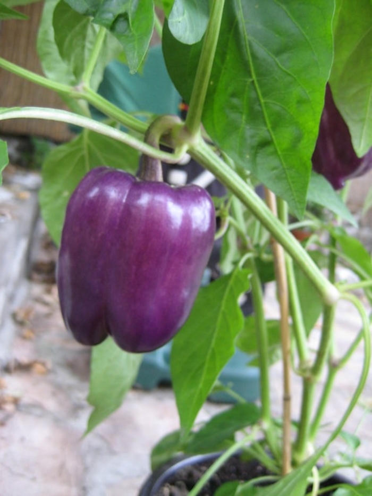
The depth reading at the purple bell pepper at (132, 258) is 42.7 cm.
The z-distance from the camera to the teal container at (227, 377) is 113.1 cm.
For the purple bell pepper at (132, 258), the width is 6.9 cm.
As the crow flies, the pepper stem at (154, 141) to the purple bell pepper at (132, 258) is 5.5 cm.
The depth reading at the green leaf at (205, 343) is 50.9 cm.
